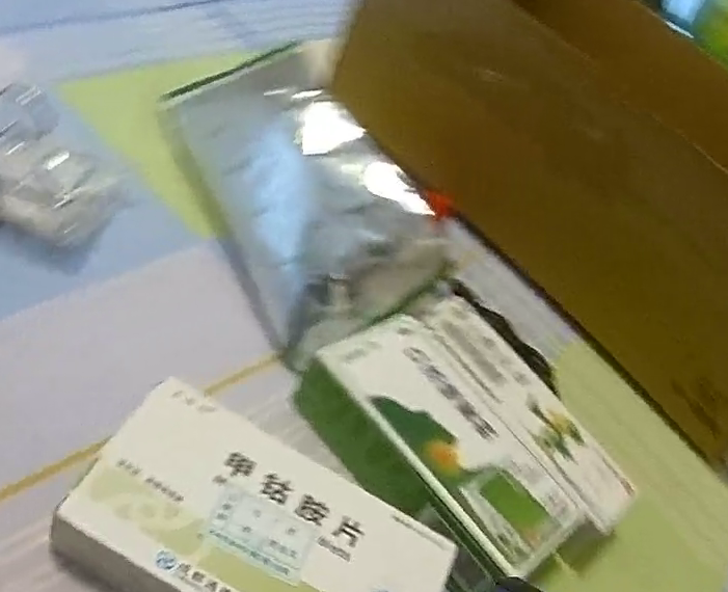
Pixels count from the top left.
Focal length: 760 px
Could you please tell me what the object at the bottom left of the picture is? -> A white medicine box
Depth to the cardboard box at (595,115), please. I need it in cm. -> 39.2 centimetres.
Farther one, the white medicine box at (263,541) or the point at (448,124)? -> The point at (448,124).
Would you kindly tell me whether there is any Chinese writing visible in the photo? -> Yes, there is.
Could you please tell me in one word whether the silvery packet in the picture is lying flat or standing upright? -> Flat
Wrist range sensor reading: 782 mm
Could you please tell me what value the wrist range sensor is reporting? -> 782 mm
